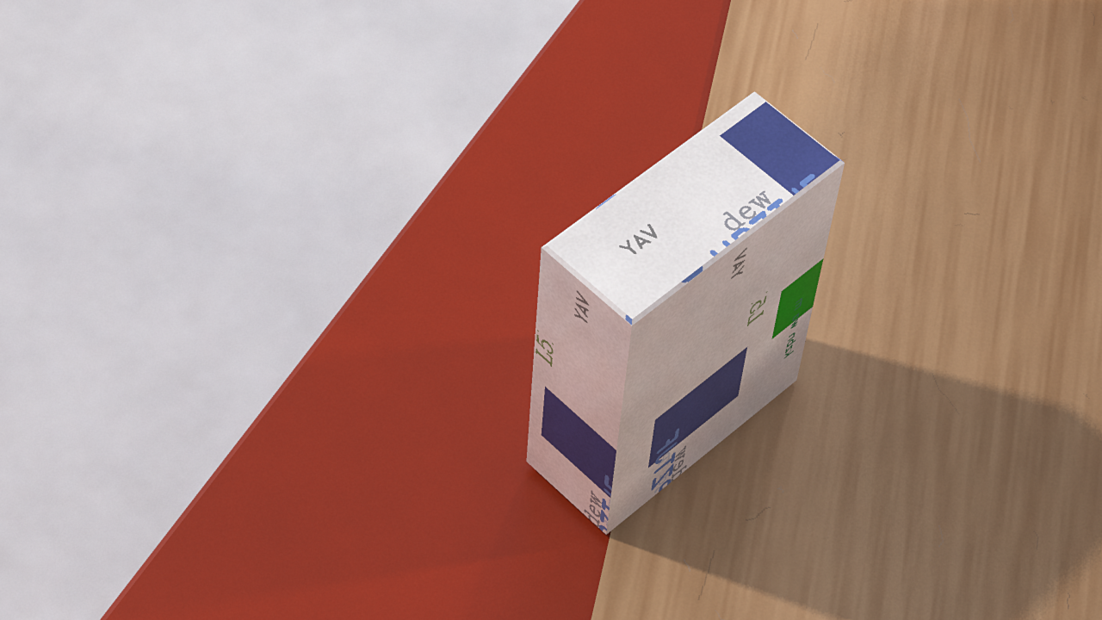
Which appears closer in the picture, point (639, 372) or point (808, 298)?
point (639, 372)

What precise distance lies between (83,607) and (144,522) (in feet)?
0.202

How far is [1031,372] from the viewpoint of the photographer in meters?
0.613

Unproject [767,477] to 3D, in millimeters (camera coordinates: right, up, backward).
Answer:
(51, -39, -592)

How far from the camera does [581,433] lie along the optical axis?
0.559 metres

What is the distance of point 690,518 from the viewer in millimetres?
585

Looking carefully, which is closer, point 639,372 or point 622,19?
point 639,372

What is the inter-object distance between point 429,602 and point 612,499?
4.8cm

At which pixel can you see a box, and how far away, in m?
[677, 309], 0.525 m

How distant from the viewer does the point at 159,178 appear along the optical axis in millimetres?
1552

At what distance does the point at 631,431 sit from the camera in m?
0.550

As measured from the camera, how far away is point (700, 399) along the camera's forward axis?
568 mm

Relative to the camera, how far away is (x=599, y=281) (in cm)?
51.8

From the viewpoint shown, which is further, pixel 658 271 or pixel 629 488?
pixel 629 488

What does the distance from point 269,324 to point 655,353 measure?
97.8 centimetres

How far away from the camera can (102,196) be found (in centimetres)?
154.2

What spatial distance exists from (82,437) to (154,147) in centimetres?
21.6

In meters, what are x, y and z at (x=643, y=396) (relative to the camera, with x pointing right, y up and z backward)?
(0.020, -0.019, -0.542)
